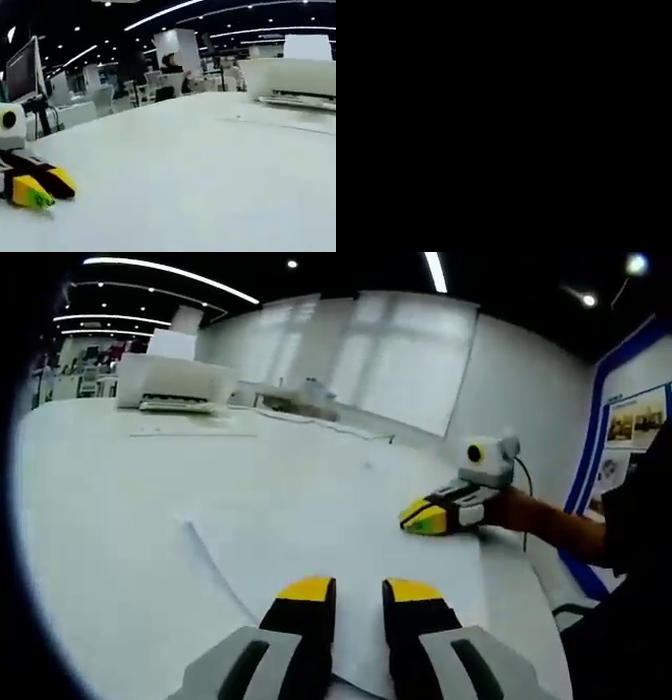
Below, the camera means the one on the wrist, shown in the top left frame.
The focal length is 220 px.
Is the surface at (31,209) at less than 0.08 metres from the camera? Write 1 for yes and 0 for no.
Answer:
0
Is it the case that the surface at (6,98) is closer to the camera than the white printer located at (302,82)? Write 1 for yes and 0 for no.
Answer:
0
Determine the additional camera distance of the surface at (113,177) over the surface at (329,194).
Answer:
0.100 metres.
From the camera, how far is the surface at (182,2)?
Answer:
4.113 metres.
